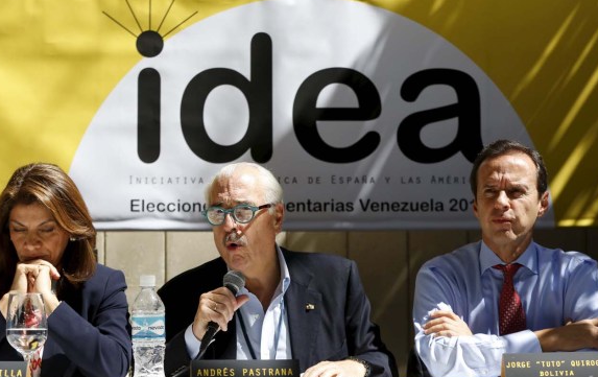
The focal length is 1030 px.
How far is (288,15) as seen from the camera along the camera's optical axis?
405 centimetres

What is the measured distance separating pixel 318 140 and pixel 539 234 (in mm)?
1127

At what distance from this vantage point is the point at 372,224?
4.03 m

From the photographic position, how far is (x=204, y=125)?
4038mm

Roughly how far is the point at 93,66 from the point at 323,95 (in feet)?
2.96

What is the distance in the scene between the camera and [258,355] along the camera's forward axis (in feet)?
10.6

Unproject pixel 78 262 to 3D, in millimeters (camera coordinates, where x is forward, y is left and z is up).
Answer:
(3330, 713, -240)

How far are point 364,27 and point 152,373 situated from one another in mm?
1921

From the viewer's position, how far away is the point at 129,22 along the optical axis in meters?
4.01

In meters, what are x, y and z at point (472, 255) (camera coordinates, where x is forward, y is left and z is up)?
(3.50, -0.59, -0.23)

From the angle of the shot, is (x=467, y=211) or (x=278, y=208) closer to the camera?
(x=278, y=208)

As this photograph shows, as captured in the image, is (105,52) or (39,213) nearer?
(39,213)

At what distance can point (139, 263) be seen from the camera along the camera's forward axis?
14.6ft

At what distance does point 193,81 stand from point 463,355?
5.32 feet

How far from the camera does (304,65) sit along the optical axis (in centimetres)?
405

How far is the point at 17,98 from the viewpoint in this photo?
13.1 feet

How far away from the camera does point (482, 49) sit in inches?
160

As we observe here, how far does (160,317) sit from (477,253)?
4.18 ft

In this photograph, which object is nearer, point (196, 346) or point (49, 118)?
point (196, 346)

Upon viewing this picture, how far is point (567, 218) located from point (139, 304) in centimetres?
203

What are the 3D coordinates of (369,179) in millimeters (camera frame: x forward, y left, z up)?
(4045, -278, 37)
